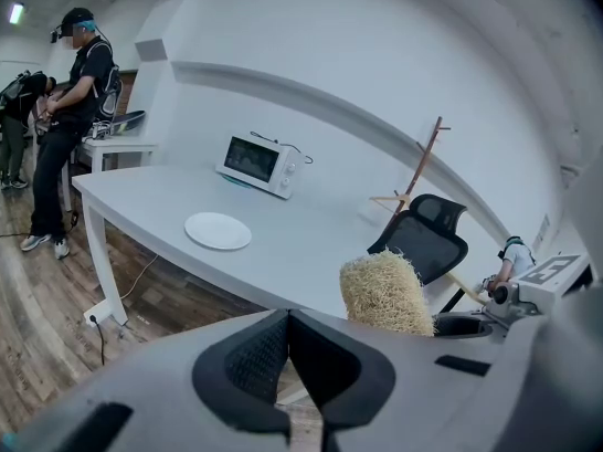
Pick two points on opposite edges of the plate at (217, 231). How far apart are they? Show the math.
True size: about 15.0 cm
Edges: (184, 231), (250, 231)
Apparent size = 250 - 184 = 66 px
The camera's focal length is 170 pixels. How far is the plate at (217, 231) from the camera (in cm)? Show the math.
Depth = focal length * true size / apparent size = 170 * 15.0 / 66 = 38.6 cm
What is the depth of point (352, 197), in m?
1.26
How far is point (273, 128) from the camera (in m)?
1.15
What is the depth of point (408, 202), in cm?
99.6
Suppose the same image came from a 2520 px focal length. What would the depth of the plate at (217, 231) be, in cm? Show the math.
Depth = focal length * true size / apparent size = 2520 * 15.0 / 66 = 572.7 cm
